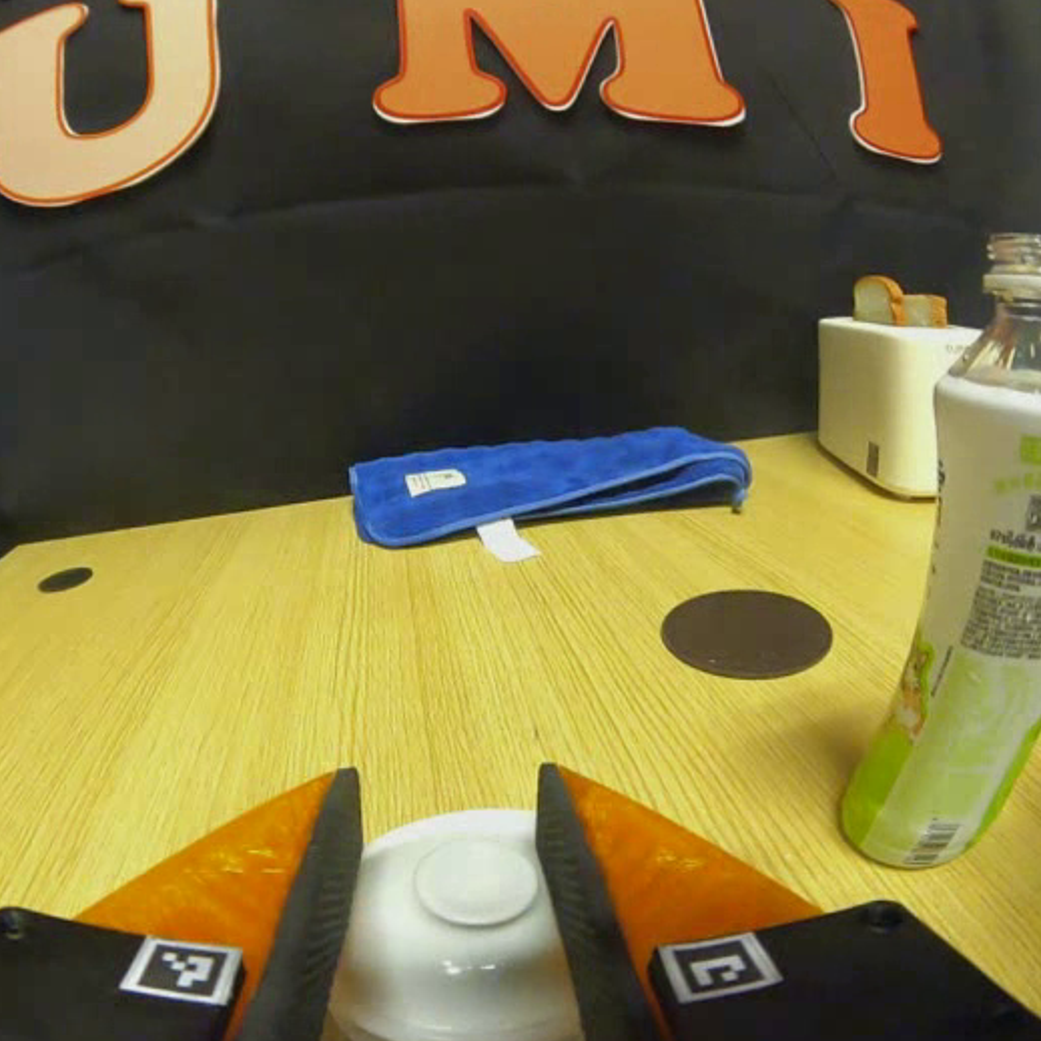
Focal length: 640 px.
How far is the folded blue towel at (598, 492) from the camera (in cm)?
55.0
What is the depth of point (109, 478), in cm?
61.7
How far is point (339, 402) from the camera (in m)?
0.613
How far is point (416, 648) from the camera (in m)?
0.367
